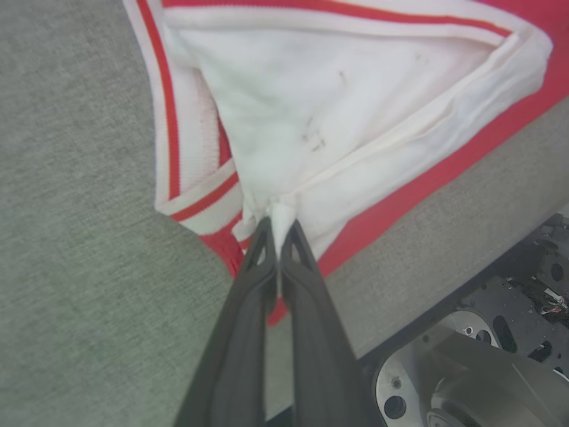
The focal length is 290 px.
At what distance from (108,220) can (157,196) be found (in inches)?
0.71

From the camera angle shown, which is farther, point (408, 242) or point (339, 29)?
point (408, 242)

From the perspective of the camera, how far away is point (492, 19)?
0.117 m

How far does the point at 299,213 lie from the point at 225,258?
1.24 inches

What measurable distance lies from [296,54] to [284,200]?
5.5cm

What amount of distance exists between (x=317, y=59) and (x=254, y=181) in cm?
5.3

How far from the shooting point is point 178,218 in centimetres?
10.4

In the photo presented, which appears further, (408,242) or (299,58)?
(408,242)

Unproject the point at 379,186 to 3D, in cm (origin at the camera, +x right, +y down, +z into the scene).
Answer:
(3.8, -1.1, 11.4)

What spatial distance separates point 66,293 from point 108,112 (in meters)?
0.064

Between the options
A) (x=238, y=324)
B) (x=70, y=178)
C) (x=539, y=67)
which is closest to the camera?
(x=238, y=324)

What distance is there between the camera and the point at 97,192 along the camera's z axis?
0.100 meters

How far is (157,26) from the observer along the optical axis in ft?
0.329

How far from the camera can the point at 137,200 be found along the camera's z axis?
103 millimetres

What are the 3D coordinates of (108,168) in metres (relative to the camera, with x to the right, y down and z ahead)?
(-0.061, -0.016, 0.101)

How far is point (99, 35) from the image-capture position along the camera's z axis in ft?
0.326

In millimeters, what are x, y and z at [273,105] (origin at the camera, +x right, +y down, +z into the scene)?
(-4, -40, 106)

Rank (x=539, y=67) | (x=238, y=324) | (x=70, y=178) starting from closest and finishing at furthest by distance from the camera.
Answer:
(x=238, y=324)
(x=70, y=178)
(x=539, y=67)

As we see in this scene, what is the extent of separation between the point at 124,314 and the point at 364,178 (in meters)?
0.100

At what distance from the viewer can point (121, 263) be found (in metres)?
0.103

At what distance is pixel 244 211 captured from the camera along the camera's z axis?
0.350ft

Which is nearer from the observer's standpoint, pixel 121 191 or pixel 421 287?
pixel 121 191

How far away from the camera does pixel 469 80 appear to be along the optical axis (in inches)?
4.50
